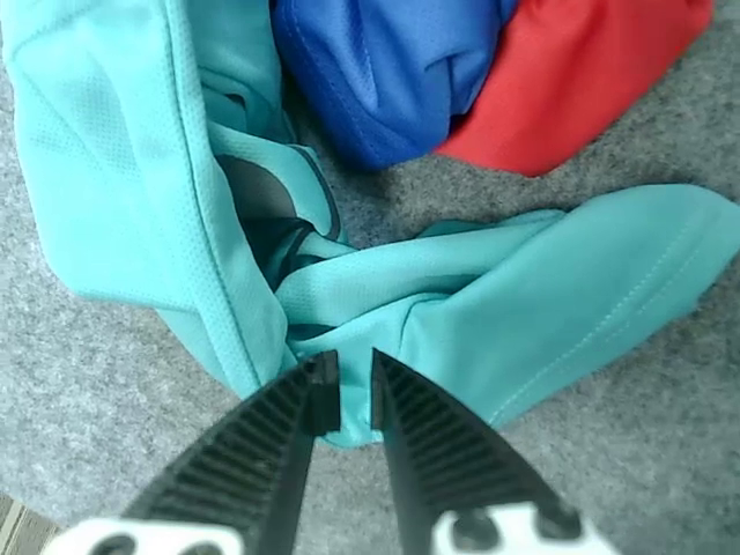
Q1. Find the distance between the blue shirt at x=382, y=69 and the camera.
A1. Roughly 5.5 inches.

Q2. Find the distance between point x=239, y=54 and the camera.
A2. Roughly 5.9 inches.

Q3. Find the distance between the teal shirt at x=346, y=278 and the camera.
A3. Roughly 6.3 inches.

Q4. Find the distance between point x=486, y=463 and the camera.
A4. Roughly 3.4 inches.

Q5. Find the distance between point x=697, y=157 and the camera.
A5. Roughly 6.9 inches.

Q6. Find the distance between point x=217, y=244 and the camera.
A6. Roughly 5.1 inches.

